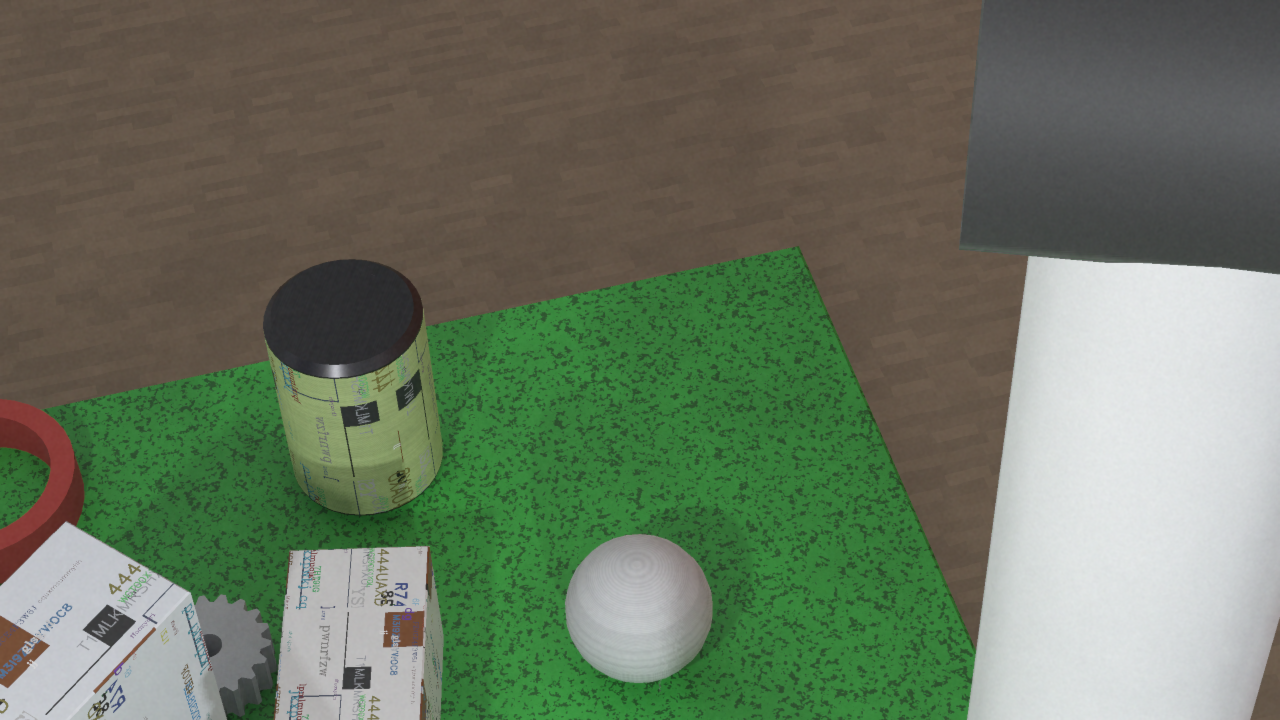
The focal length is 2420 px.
the ball at (638, 608) depth estimate ... 105.8 centimetres
spatial distance the ball at (638, 608) to the can at (355, 385) ... 16.6 centimetres
real distance the surface at (336, 681) to the surface at (211, 504) ... 18.8 centimetres
the can at (355, 385) distance to camera ... 109.6 centimetres
the surface at (320, 291) / the surface at (604, 173) distance ... 113.6 centimetres
point-to-point distance the surface at (1151, 408)–the surface at (426, 311) ... 167.5 centimetres
